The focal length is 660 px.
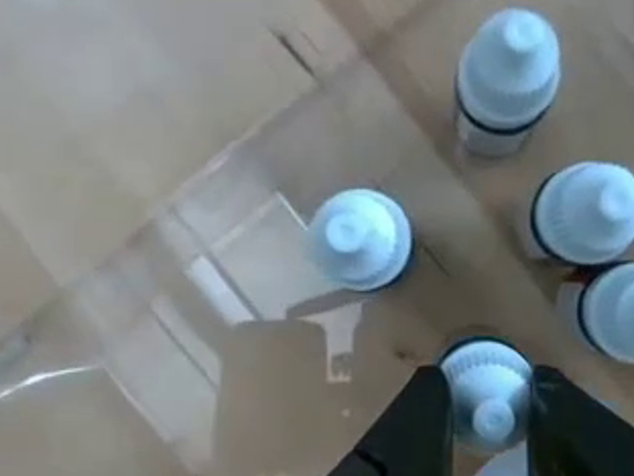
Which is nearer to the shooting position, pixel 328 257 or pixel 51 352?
pixel 328 257

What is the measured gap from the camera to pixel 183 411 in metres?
0.16

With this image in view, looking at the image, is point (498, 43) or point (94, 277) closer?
point (498, 43)

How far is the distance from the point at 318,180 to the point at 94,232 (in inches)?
2.12

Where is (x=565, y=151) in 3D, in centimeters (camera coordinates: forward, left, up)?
(14.5, -5.7, 2.0)

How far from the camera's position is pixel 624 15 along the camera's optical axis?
0.14m

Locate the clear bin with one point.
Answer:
(33, 352)

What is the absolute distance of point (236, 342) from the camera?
15.6 centimetres

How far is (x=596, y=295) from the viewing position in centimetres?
10.8

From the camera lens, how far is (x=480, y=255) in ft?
0.48

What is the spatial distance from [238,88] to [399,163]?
1.62 inches

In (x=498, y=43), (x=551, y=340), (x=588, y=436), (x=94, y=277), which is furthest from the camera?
(x=94, y=277)

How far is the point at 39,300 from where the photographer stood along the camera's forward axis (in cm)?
16.5

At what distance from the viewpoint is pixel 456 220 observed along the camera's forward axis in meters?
0.15

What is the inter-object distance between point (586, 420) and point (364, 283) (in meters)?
0.05

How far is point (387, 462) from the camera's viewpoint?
0.07 metres

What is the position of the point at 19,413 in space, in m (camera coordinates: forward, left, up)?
(0.164, 0.069, -0.042)

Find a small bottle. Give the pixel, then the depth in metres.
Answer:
(482, 395), 0.096 metres

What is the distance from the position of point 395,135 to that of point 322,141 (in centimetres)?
1.7
